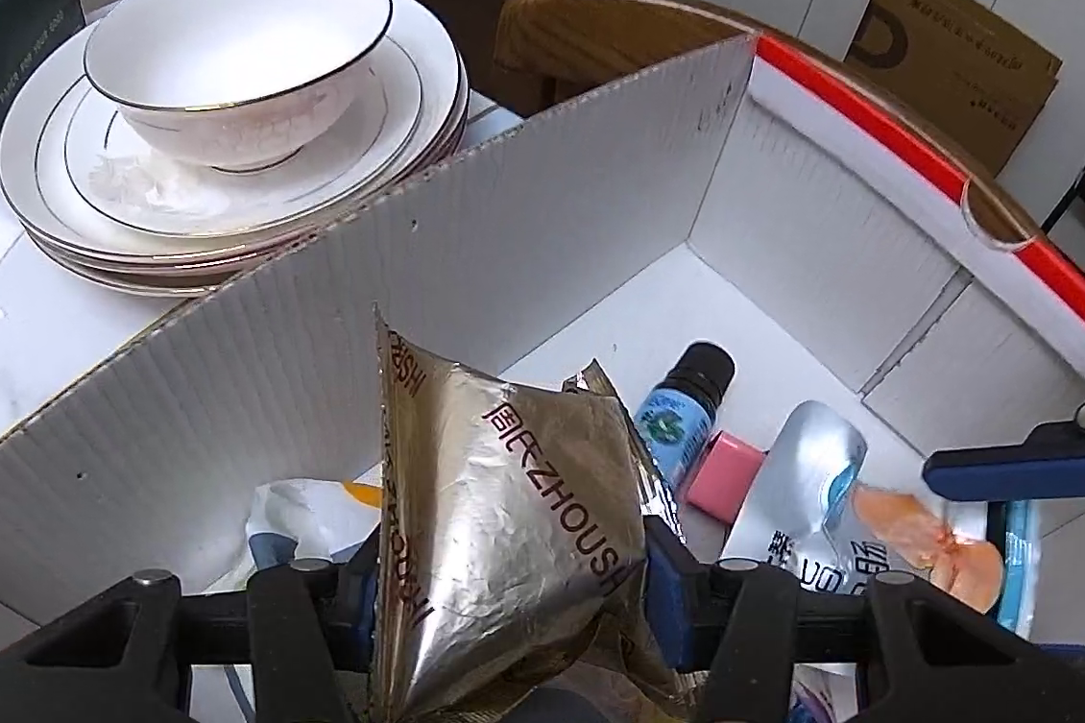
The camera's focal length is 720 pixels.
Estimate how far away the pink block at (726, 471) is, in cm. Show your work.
Real size ≈ 2.6 cm
Opposite edges: (705, 514), (742, 440)
Size in the image = √((742 - 705)² + (514 - 440)²) = 83 px
Distance = focal length × real size / size in the image = 720 × 2.6 / 83 = 22.6 cm
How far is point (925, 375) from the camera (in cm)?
23.7
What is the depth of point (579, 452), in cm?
13.7
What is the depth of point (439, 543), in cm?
11.9
